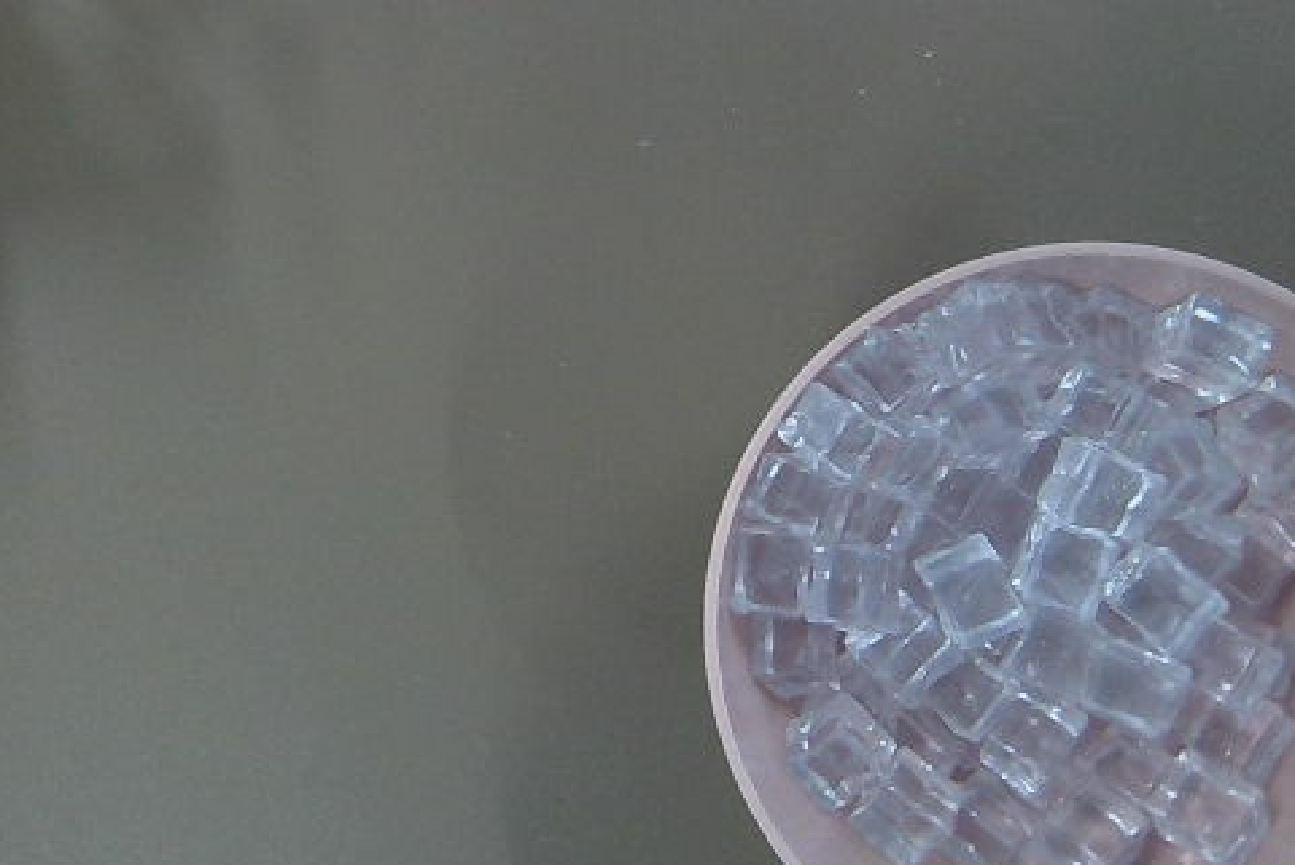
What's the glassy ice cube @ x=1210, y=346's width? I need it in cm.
3.1

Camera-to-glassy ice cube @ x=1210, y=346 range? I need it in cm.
33.8

